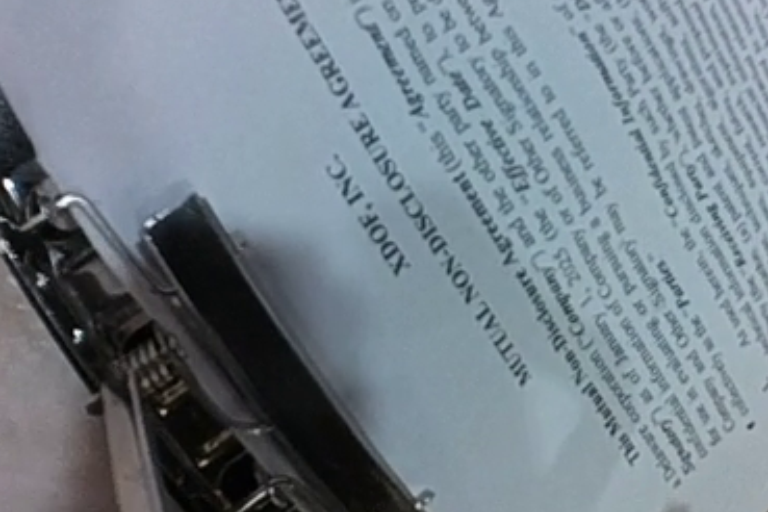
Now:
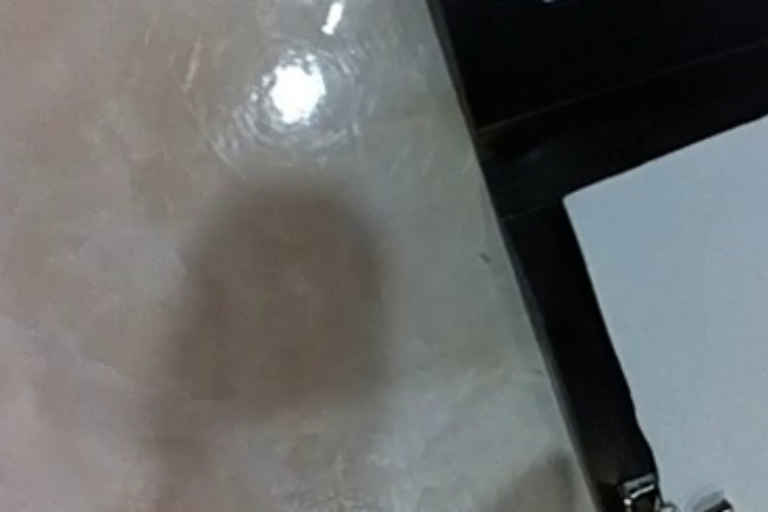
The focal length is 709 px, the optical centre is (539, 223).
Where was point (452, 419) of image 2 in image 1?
out of view
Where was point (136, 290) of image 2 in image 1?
out of view
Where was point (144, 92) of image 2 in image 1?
out of view
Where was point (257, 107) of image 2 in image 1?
out of view
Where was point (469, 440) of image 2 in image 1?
out of view
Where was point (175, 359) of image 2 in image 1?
out of view
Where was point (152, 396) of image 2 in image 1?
out of view
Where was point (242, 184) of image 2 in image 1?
out of view
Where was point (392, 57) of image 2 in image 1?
out of view
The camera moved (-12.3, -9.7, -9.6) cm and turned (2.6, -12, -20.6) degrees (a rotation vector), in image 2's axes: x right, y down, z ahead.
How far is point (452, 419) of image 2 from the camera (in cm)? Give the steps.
Match in image 1: out of view, so can't triangulate
Depth by eye: about 15.6 cm
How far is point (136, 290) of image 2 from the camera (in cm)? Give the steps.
Match in image 1: out of view, so can't triangulate
Depth by eye: about 13.1 cm
